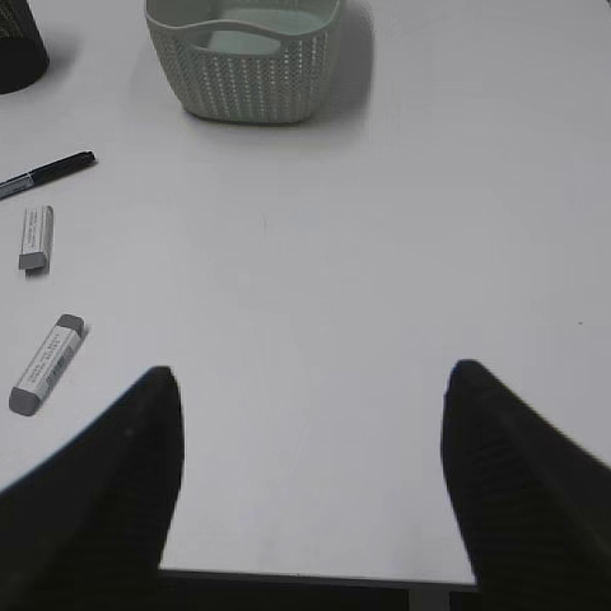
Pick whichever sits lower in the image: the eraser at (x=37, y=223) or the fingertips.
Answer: In the image, the fingertips appear lower than the eraser at (x=37, y=223).
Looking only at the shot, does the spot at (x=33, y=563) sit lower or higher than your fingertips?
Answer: In the shot, the spot at (x=33, y=563) appears lower than the fingertips.
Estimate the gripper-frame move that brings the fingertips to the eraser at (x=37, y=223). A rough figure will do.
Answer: It's 19 cm left, 7 cm down and 33 cm forward.
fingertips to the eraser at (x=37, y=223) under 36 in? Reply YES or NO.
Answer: YES.
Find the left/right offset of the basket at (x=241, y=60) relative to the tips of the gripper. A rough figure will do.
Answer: Close to 5 cm left.
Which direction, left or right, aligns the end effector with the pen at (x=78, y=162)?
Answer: My answer: left.
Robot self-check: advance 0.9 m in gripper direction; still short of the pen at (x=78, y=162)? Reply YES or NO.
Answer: NO.
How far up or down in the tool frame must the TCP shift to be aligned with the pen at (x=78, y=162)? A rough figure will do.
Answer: In the gripper's frame, the vertical correction needed to align with the pen at (x=78, y=162) is 4 cm down.
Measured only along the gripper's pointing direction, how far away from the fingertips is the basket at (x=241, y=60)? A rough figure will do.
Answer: 39 cm ahead.
